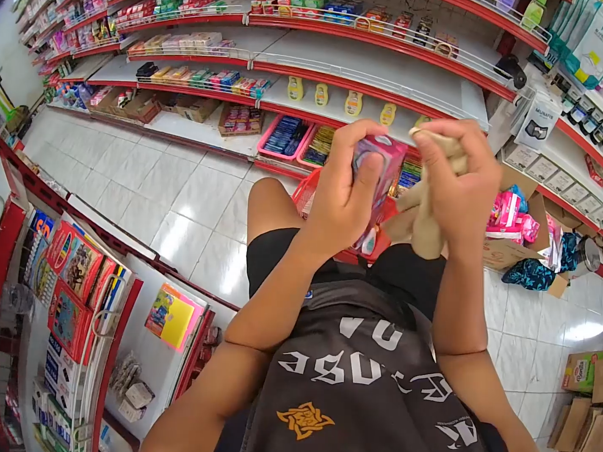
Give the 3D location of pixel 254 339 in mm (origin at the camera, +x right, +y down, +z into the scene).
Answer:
(-67, 154, 329)

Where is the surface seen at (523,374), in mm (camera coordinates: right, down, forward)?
(1112, 784, 792)

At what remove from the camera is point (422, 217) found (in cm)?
24.3

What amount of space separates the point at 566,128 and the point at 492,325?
3.211ft

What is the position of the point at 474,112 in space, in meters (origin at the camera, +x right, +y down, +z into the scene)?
(0.576, -0.392, 0.676)

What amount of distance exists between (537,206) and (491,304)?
542 millimetres

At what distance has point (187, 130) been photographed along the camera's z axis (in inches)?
50.17

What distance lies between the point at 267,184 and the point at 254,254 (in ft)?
0.64

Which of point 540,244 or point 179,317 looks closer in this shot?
point 179,317

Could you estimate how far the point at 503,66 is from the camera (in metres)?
0.47

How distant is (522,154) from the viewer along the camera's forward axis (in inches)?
31.39

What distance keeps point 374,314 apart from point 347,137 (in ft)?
0.98

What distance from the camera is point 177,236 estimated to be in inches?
45.01

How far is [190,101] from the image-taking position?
1.30m

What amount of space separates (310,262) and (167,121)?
1.51 m

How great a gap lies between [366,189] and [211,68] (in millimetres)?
1191

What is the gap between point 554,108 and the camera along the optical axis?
48.5 cm

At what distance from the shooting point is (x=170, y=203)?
4.033 feet

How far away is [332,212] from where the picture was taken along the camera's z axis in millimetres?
233
